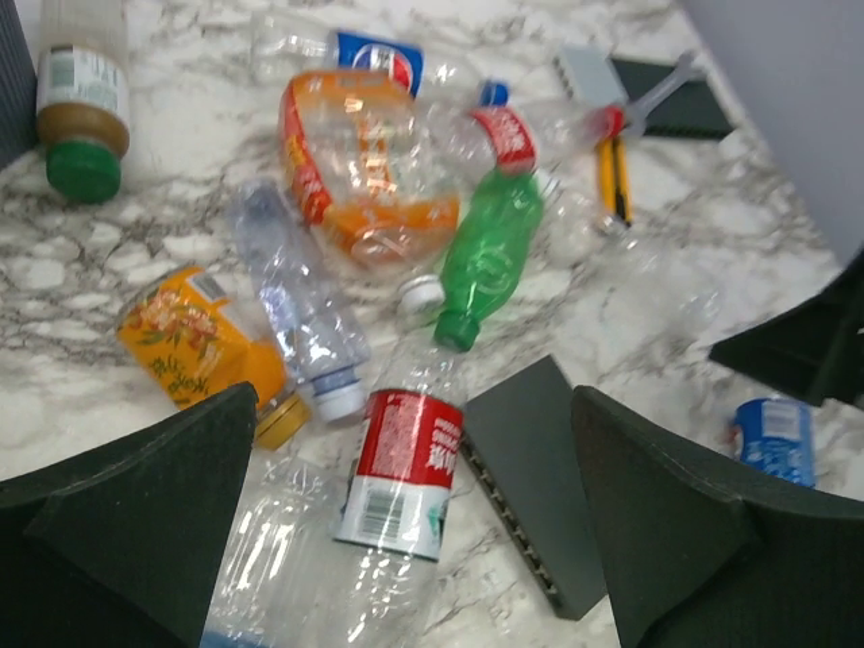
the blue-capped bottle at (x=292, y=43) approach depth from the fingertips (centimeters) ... 35.5
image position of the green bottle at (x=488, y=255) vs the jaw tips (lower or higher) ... higher
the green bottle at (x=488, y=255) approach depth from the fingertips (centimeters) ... 21.3
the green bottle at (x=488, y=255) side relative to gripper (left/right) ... right
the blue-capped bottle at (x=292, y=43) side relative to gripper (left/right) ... left
